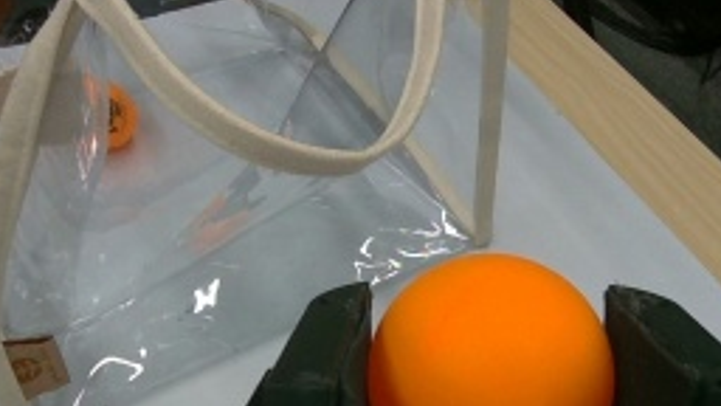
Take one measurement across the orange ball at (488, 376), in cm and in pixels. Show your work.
True size: about 3.5 cm
Edge pixels: (370, 376), (612, 376)
Apparent size = 612 - 370 = 242 px
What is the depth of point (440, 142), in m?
0.383
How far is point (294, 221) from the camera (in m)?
0.345
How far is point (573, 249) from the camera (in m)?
0.355
